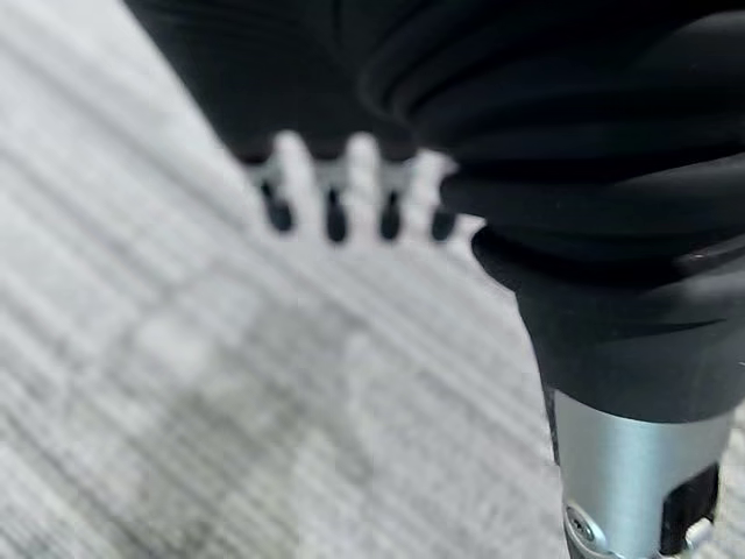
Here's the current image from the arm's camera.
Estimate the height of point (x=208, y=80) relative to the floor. Its height is 20.9 cm.
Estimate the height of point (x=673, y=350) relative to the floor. Its height is 23.5 cm.
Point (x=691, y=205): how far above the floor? Its height is 25.4 cm.
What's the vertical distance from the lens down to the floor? The camera is at 27.8 cm.
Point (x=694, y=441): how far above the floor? It's 22.3 cm up.
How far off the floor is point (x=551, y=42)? Its height is 25.6 cm.
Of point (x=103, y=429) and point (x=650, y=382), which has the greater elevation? It's point (x=650, y=382).
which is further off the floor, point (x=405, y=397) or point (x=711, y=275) Point (x=711, y=275) is higher.
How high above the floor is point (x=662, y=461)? It's 21.6 cm up.
